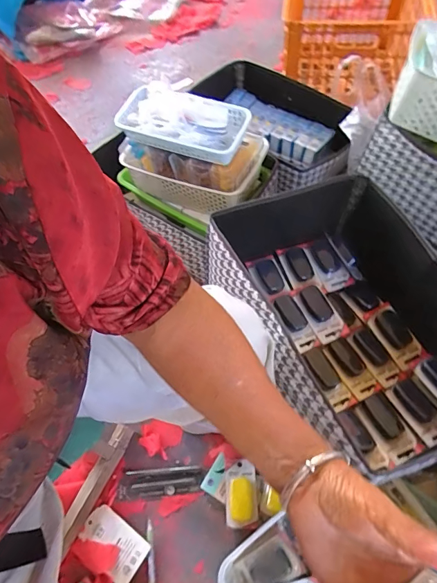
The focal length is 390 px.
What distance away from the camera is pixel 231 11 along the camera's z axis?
5.356ft

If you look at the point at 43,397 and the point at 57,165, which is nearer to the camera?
the point at 57,165

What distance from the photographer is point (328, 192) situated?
2.390 feet

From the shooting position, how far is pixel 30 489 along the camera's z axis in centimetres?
27.9

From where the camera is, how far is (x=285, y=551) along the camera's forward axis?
56.8 centimetres

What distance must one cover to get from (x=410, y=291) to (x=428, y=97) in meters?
0.30

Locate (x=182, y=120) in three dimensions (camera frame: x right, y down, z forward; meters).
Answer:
(-0.072, -0.337, 0.767)

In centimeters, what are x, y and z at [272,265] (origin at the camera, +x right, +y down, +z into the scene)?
(9.8, -4.7, 70.9)

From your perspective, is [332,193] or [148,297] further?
[332,193]

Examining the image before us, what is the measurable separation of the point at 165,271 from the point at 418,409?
480 millimetres

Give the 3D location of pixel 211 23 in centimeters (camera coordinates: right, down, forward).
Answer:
(-2.7, -109.6, 159.2)

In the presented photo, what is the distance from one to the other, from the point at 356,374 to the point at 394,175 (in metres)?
0.38

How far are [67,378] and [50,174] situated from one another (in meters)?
0.16

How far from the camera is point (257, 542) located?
587 mm

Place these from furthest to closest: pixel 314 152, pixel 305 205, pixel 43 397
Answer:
pixel 314 152, pixel 305 205, pixel 43 397

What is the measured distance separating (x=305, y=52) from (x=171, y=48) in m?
0.53

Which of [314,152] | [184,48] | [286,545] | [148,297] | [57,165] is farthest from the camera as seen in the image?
[184,48]

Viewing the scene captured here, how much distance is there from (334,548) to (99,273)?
0.812 feet

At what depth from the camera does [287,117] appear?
3.535 feet

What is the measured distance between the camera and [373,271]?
699mm

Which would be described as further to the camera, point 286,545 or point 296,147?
point 296,147

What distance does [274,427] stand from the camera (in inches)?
11.79

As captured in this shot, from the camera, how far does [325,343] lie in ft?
2.12
